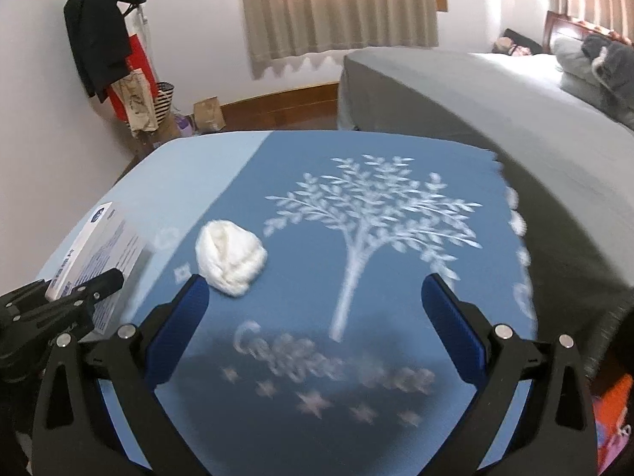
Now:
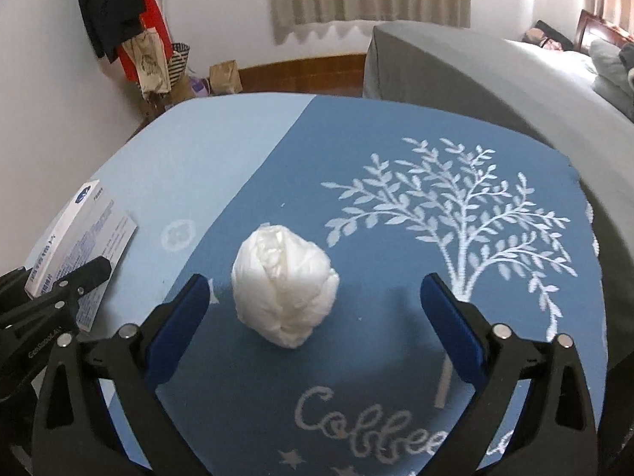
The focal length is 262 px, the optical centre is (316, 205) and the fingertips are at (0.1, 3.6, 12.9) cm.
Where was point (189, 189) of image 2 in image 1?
[174, 207]
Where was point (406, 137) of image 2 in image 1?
[334, 157]
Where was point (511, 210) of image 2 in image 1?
[416, 202]
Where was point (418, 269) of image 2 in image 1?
[325, 248]
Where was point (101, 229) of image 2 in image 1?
[114, 245]
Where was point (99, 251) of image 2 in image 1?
[113, 264]
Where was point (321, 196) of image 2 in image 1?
[264, 205]
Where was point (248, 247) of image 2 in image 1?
[203, 236]
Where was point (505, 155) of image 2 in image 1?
[423, 160]
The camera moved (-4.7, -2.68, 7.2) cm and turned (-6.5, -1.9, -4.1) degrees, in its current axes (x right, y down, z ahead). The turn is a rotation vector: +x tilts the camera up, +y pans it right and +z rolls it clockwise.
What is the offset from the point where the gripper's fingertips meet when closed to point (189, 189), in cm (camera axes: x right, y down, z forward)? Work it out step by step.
Same point in image 1: (174, 207)
Lens distortion: large, but it has little effect on this depth
Without the rotation = (174, 207) rotated by (6.5, 1.9, 4.1) degrees = (185, 168)
Shift in y = 168 - 189 = -21 px
Pixels from centre = 168 - 205 = -37 px
Depth = (focal length * move down - pixels from centre * move ahead) / shift = (262 * (-2.68) - (-37) * 7.2) / (-21) = (-702.16 - (-266.4)) / (-21) = -435.76 / (-21) = 20.8 cm
Right of the camera: about -11.0 cm
Down from the camera: about -1.4 cm
Offset = (right, down, depth) - fingertips = (-11.0, -1.4, 20.8) - (0.1, 3.6, 12.9) = (-11.1, -5.0, 7.9) cm
Would the fingertips close on that exact spot? no
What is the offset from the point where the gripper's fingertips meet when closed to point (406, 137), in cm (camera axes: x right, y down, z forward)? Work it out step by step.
Same point in image 1: (334, 157)
Lens distortion: too large to triangulate
Depth: about 23.4 cm
Right of the camera: about 8.6 cm
Down from the camera: about -6.5 cm
Offset = (right, down, depth) - fingertips = (8.6, -6.5, 23.4) - (0.1, 3.6, 12.9) = (8.5, -10.1, 10.5) cm
Would the fingertips close on that exact spot? no
